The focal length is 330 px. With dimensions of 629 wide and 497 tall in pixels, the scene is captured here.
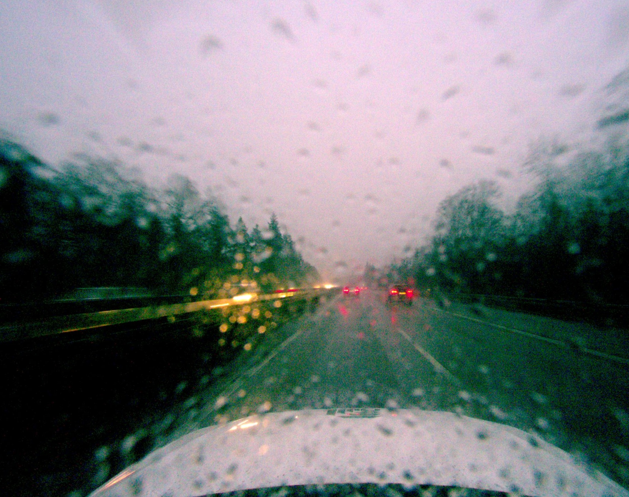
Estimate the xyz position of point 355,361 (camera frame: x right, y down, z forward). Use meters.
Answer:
(0.81, 2.22, 6.27)

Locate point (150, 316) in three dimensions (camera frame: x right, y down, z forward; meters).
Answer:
(-3.29, 1.37, 6.93)

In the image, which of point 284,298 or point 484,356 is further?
point 284,298

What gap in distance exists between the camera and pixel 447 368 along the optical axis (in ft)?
18.4

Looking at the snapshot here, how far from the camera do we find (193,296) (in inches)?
324

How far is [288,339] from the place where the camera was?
9503mm

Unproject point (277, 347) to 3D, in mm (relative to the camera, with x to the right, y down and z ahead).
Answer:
(-961, 2545, 8478)

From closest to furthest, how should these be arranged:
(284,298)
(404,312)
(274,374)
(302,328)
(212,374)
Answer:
(274,374) → (212,374) → (302,328) → (284,298) → (404,312)

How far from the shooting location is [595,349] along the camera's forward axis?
264 inches

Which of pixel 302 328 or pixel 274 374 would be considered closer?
pixel 274 374

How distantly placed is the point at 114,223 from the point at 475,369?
5089 cm

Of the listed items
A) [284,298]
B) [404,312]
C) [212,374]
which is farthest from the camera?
[404,312]

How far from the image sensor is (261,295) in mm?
14878

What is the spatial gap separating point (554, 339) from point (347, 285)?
2834 centimetres

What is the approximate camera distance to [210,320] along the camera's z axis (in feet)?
28.7

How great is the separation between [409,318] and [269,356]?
18.3 metres

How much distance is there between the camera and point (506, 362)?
5782 mm

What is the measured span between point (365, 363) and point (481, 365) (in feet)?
7.09

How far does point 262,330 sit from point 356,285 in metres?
26.1

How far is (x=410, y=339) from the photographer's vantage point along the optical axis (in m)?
8.85

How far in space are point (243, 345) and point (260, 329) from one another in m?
2.24

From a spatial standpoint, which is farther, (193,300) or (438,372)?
(193,300)

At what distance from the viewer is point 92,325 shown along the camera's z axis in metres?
5.91
